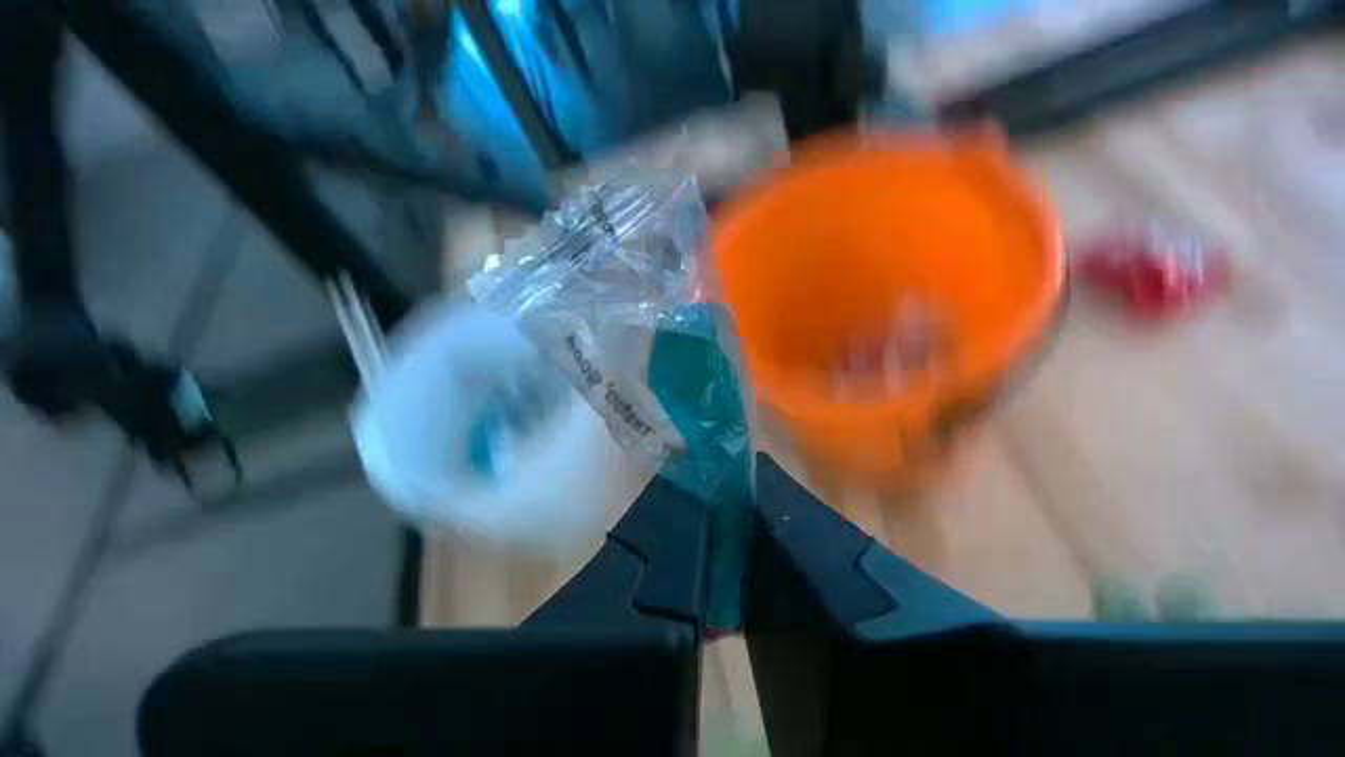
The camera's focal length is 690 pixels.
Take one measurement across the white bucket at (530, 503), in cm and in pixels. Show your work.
Real span ≈ 16.4 cm
Edges: (387, 350), (577, 541)
Span in the image = sqrt((577 - 387)^2 + (541 - 350)^2) = 269 px
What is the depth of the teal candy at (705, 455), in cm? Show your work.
Real span ≈ 4.4 cm
Edges: (688, 307), (726, 628)
Span in the image = sqrt((726 - 688)^2 + (628 - 307)^2) = 323 px
Distance = focal length * real span / span in the image = 690 * 4.4 / 323 = 9.4 cm
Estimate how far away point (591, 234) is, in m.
0.10
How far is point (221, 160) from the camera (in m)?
0.41
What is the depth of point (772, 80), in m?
0.44
